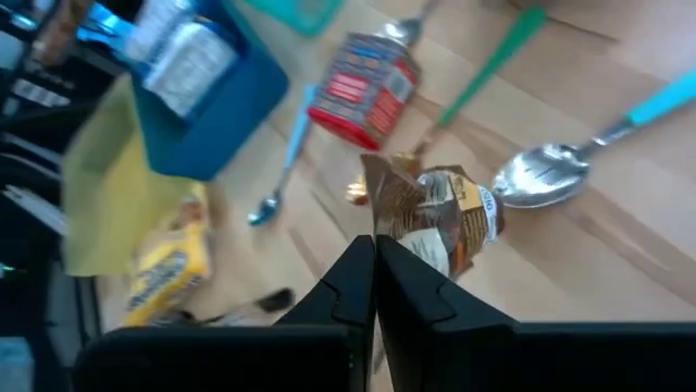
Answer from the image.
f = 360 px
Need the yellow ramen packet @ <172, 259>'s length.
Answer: 13.2cm
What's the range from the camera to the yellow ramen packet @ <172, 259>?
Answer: 36.0cm
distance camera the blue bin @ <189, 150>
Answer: 38.8cm
